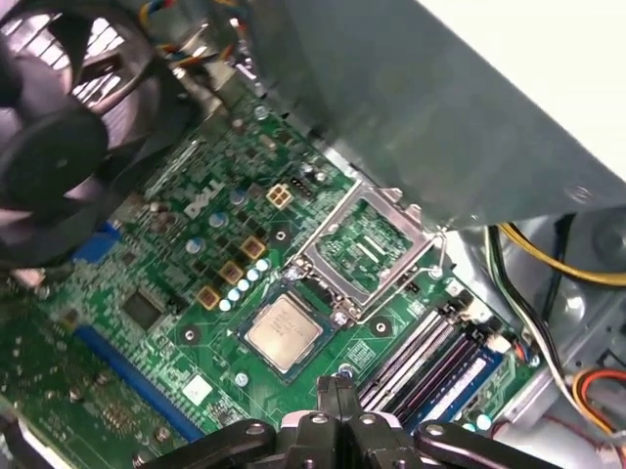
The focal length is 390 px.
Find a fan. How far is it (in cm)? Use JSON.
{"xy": [59, 136], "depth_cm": 11.4}
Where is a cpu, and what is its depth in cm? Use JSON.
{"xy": [284, 331], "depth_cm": 21.0}
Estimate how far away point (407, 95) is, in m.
0.111
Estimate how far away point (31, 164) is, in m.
0.113
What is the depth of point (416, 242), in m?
0.211
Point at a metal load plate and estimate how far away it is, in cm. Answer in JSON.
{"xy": [368, 244], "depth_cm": 21.6}
